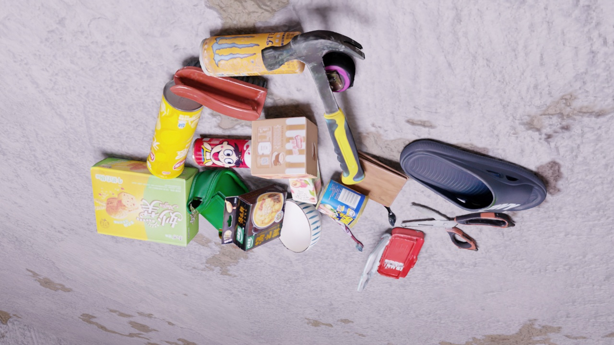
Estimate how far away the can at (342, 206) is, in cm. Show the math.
Edges: (321, 192), (362, 212)
Real size parallel to the image plane ≈ 8.9 cm
Size in pixels = √((362 − 321)² + (212 − 192)²) = 46 px
Focal length ≈ 440 px
Depth = focal length × real size / size in pixels = 440 × 8.9 / 46 = 85.1 cm
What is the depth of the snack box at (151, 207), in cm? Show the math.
Edges: (94, 212), (198, 212)
Real size parallel to the image plane ≈ 22.0 cm
Size in pixels = 198 − 94 = 104 px
Depth = focal length × real size / size in pixels = 440 × 22.0 / 104 = 93.1 cm
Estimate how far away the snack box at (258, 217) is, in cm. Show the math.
Edges: (252, 191), (252, 248)
Real size parallel to the image plane ≈ 11.8 cm
Size in pixels = 248 − 191 = 57 px
Depth = focal length × real size / size in pixels = 440 × 11.8 / 57 = 91.1 cm
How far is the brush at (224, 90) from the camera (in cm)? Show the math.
Edges: (173, 80), (263, 106)
Real size parallel to the image plane ≈ 14.8 cm
Size in pixels = √((263 − 173)² + (106 − 80)²) = 94 px
Depth = focal length × real size / size in pixels = 440 × 14.8 / 94 = 69.3 cm
